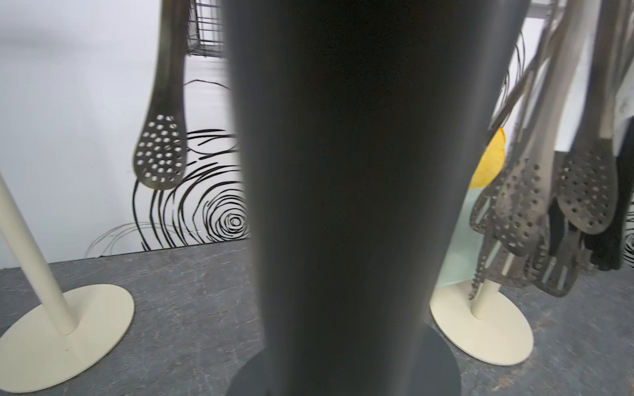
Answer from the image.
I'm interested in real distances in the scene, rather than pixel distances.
Q: If I drew a straight line from the spot at pixel (606, 248) to the spot at pixel (56, 353), how long would it be? No need to be exact.
A: 59cm.
Q: Along the viewing direction, how far away is the spot at pixel (520, 373)? No need to be exact.
A: 35cm.
Q: What's the depth of the spot at pixel (26, 22) in this frame? No need to be exact.
A: 36cm.
